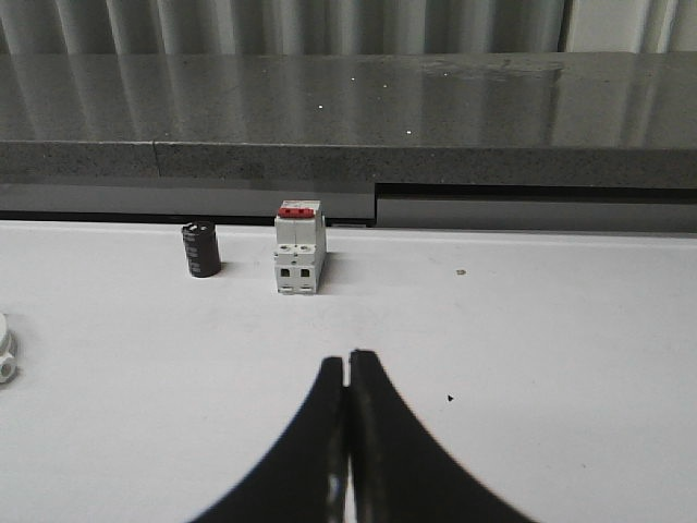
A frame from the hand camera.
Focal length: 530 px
(1) Would the black cylinder at (199, 233) need to be nudged right or left to be horizontally centred in the image?
A) right
B) left
Solution: A
(2) Is the black cylinder at (199, 233) broader than 6 centimeters?
A) No
B) Yes
Solution: A
